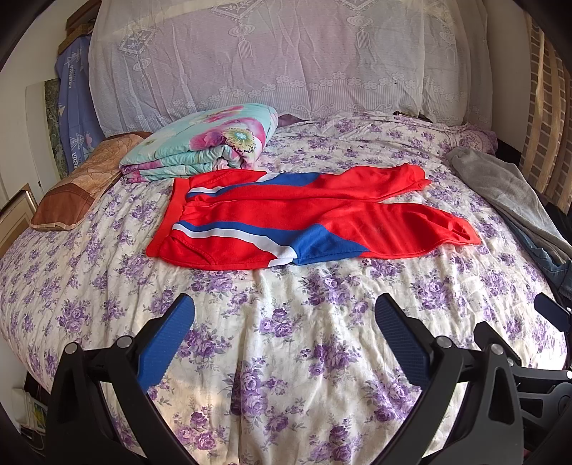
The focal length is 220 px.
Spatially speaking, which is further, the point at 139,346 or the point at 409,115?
the point at 409,115

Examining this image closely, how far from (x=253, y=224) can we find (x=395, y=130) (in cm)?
64.1

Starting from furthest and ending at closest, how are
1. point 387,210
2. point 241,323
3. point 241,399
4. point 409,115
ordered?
point 409,115 → point 387,210 → point 241,323 → point 241,399

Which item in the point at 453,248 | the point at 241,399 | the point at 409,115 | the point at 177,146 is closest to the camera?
the point at 241,399

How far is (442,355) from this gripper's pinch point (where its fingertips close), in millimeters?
96

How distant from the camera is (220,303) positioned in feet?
0.816

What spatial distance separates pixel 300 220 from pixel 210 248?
0.160 m

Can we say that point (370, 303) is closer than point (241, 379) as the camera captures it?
No

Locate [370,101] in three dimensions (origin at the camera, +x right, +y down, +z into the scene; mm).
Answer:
(326, -500, 671)

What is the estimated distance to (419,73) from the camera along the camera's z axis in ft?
1.771

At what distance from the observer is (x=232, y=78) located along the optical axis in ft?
2.238

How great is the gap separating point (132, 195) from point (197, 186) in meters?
0.210

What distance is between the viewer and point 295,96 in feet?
2.416

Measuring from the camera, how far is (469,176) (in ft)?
1.663

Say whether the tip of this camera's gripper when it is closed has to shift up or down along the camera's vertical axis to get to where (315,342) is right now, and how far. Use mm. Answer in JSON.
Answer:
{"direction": "down", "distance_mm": 83}

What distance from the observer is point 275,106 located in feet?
2.530

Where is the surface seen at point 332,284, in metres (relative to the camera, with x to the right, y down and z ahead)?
(0.065, 0.066, 0.284)

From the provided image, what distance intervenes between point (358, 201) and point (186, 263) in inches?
13.11

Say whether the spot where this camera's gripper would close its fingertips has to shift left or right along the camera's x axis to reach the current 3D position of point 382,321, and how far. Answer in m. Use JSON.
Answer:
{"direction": "right", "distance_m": 0.051}

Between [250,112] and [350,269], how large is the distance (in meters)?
0.596

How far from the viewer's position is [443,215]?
0.353 m

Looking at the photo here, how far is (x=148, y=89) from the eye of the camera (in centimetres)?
65.7

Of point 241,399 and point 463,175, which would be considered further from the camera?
point 463,175

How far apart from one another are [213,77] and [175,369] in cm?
91.9

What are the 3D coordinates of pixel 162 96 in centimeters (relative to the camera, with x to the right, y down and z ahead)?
(-52.1, -59.1, 69.8)

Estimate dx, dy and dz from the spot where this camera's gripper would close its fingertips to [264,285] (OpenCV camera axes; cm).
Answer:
(-2.5, 3.1, 14.6)

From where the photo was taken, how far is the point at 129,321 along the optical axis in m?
0.217
